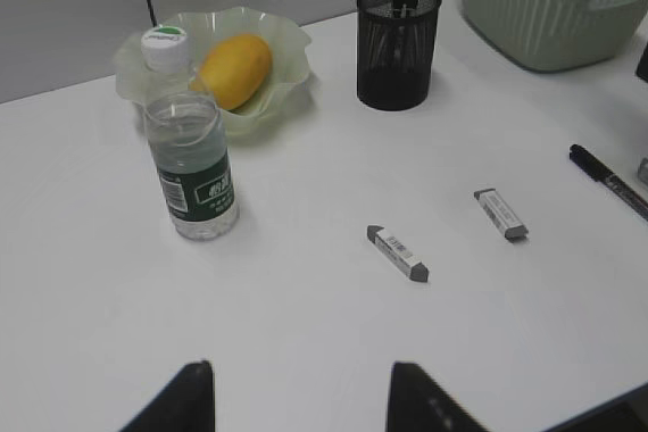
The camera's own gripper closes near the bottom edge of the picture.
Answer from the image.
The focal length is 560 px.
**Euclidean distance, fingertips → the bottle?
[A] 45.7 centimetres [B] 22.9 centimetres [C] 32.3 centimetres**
[C]

